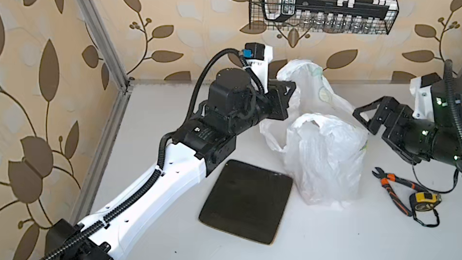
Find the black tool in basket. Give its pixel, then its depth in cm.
(280, 1), 86.3 cm
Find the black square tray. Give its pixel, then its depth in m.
(250, 201), 0.932 m
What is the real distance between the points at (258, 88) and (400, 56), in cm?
74.2
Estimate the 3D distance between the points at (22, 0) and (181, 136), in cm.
55.7
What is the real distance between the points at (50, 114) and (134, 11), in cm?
38.3
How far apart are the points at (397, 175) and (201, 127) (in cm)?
64.5
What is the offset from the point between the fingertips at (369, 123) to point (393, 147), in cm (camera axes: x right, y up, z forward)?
2.0, -3.9, -7.2
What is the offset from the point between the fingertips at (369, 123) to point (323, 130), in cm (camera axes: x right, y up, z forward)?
-8.6, -1.2, 0.3
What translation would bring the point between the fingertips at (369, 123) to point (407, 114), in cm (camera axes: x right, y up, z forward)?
3.3, 1.6, -9.9
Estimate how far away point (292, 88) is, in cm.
73.0
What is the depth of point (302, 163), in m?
0.82
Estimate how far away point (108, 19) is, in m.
1.09
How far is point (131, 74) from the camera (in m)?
1.26
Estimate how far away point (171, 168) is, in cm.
51.6
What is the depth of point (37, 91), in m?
0.84
